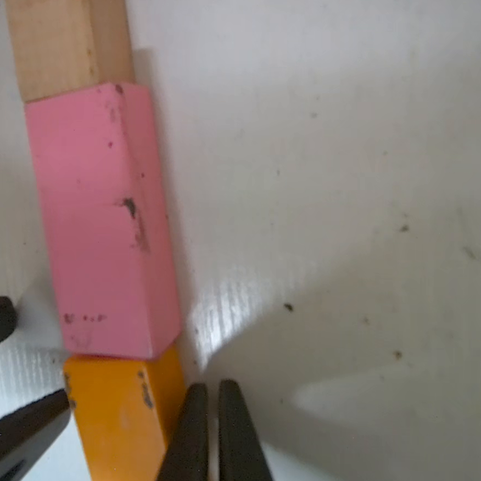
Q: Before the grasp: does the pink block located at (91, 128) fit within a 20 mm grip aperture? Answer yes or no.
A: no
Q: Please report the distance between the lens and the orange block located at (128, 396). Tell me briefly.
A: Roughly 87 mm.
